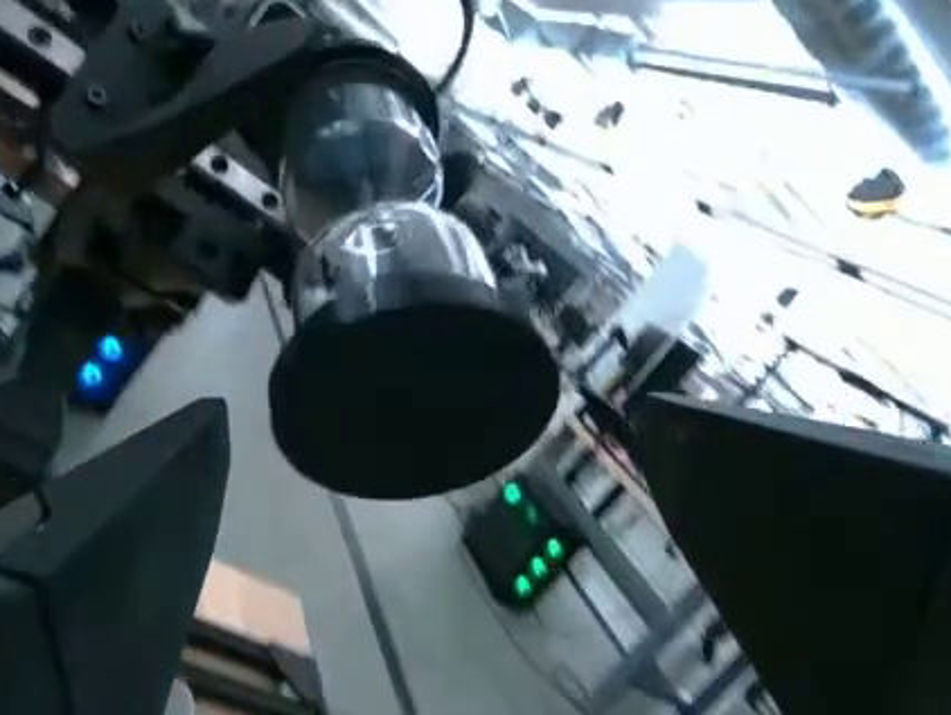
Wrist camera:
Tell me the along-axis distance from the gripper's tips to the hourglass seen at x=381, y=262. Reply in plain English.
Approximately 1.4 cm.
As the gripper's camera sees it, which way, up or down, to aim at the hourglass seen at x=381, y=262? Reply in plain English.
Move the hand up.
What lateral offset separates the hourglass seen at x=381, y=262 from the gripper's fingertips? Reply in plain English.
It comes to 0.9 cm to the left.
